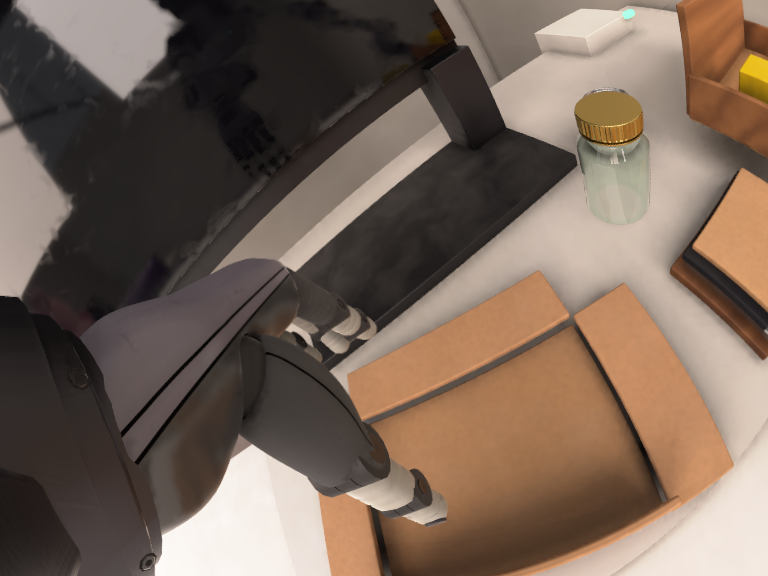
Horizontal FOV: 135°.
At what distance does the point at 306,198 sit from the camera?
1.29 m

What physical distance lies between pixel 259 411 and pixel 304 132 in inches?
12.47

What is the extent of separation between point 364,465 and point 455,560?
174 millimetres

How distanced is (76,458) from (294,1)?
362mm

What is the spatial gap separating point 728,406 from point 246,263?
293 millimetres

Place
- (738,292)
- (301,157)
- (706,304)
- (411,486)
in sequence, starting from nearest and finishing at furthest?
(411,486) → (738,292) → (706,304) → (301,157)

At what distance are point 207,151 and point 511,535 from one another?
1.393 feet

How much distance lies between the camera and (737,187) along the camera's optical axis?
146 mm

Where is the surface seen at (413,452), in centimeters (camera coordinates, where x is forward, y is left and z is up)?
(23.6, -2.3, -13.1)

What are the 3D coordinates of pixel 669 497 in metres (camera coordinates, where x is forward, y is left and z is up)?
(0.109, -0.167, -0.122)

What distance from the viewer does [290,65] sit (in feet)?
0.86

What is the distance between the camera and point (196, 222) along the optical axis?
322mm

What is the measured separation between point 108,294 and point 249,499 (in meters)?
0.31

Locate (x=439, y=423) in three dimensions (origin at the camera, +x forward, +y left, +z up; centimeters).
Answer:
(23.9, -4.4, -10.7)

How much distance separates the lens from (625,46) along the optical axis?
351mm

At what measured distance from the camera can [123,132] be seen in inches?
9.01

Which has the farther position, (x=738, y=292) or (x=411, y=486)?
(x=738, y=292)

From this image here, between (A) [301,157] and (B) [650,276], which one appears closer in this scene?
(B) [650,276]

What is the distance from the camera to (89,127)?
20.6 centimetres

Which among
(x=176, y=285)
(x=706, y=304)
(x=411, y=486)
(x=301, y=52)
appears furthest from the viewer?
(x=176, y=285)

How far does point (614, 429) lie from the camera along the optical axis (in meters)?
0.16

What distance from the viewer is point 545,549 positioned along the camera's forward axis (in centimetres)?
14.4

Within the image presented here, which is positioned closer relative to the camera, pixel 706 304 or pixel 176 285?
pixel 706 304
